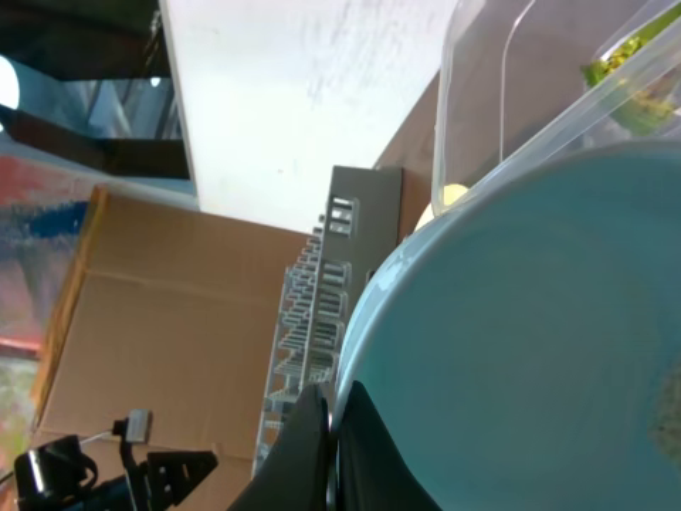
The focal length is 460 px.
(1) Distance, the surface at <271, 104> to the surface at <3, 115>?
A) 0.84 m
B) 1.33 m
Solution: A
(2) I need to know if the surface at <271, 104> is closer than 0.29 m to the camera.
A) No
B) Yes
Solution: A
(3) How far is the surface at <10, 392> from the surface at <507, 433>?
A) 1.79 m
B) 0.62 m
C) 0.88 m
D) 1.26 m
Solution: D
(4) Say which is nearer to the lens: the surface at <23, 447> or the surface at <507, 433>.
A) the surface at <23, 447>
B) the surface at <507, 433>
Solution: B
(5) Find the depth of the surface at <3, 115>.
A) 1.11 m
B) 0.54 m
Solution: A
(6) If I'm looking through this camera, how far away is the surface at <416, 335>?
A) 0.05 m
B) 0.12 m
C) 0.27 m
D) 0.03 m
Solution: B
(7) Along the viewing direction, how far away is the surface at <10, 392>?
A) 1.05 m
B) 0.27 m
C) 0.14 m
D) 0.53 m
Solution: A
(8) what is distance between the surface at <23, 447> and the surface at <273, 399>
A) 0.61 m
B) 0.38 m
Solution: A
